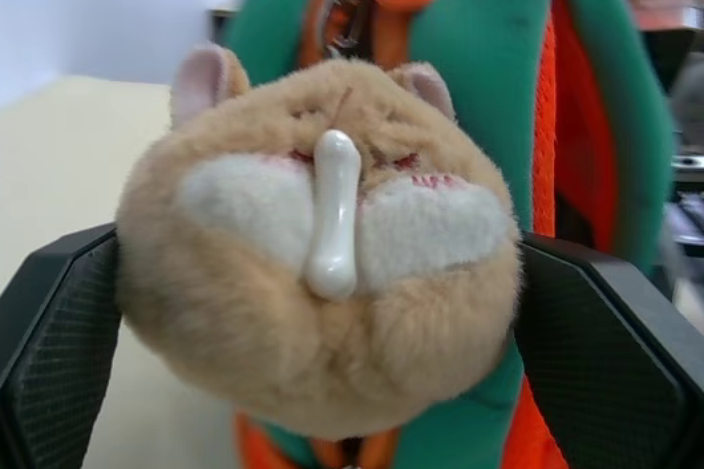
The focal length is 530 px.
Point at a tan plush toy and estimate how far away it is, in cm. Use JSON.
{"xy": [239, 322], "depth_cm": 7.5}
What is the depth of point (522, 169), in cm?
10.2
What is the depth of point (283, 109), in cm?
8.9
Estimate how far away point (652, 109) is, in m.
0.113
